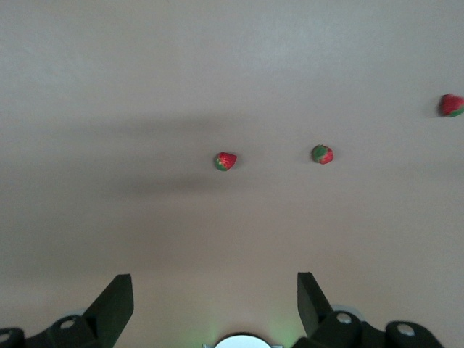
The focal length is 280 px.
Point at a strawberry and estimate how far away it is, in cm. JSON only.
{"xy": [452, 104], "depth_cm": 44.3}
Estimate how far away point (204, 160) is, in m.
0.508
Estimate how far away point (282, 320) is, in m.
0.628
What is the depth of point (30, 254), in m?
0.592
